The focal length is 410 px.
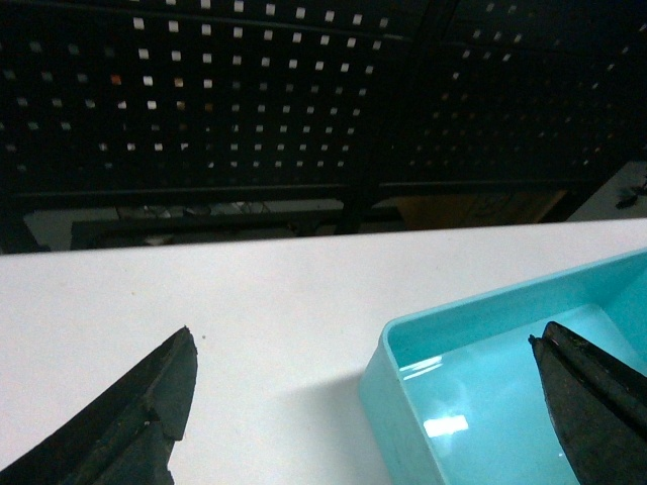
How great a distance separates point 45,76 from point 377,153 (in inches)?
18.85

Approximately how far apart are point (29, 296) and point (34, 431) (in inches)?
4.20

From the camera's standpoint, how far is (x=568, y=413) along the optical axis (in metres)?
0.087

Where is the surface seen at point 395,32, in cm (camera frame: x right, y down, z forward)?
(8.5, -29.6, 55.1)

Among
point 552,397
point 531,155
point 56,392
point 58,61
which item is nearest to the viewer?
point 552,397

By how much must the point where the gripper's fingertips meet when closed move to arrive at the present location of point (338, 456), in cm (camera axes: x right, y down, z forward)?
(-0.5, 13.1, 20.4)

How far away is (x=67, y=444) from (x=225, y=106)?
1.878 ft

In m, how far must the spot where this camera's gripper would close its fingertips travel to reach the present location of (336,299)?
0.284

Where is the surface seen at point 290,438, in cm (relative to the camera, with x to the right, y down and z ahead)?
(-3.2, 14.0, 30.5)

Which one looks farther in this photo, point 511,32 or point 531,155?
point 531,155

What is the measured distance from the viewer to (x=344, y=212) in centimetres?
79.4

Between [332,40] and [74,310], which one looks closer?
[74,310]

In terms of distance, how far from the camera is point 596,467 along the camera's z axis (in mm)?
80

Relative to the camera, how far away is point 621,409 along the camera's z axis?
74 millimetres

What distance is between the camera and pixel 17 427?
0.274 m

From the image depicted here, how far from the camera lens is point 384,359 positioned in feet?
0.836

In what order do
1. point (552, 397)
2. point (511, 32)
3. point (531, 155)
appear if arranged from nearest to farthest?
point (552, 397) < point (511, 32) < point (531, 155)

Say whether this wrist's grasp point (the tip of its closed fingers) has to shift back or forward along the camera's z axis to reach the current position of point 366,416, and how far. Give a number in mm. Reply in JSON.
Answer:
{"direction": "forward", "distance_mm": 223}

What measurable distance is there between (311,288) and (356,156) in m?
0.389

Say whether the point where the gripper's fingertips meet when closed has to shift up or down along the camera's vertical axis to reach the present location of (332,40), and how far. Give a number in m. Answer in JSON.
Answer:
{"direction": "up", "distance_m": 0.300}

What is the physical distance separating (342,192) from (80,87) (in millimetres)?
436

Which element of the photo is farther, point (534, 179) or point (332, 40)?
point (534, 179)

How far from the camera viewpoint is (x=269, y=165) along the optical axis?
2.218 ft

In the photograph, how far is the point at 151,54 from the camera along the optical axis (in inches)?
19.34

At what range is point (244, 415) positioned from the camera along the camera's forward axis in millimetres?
308

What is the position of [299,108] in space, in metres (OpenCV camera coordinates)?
(-0.050, -0.213, 0.609)

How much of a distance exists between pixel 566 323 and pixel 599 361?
0.384 meters
